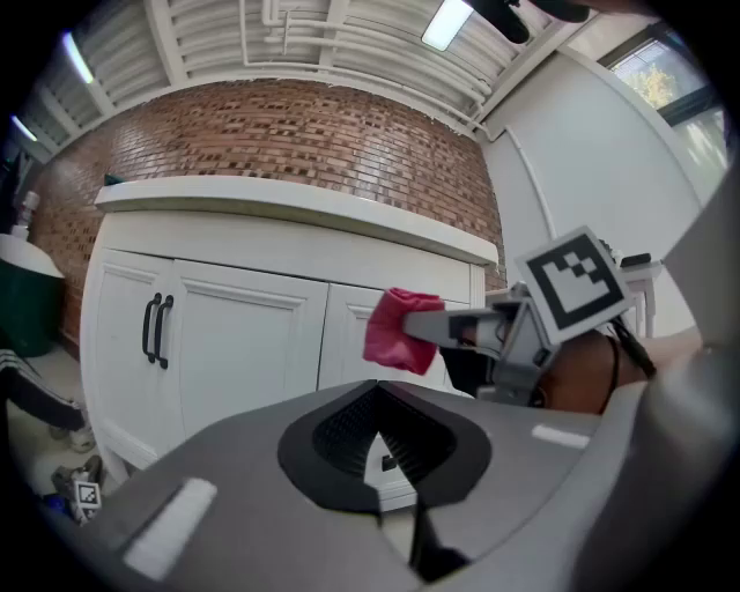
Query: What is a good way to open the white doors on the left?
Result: Pull the black handles gently
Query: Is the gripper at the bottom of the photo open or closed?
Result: It looks open
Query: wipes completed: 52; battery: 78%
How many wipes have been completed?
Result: 52 wipes
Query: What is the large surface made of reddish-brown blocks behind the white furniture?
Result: A brick wall
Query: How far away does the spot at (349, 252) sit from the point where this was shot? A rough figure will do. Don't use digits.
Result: twenty-nine centimetres
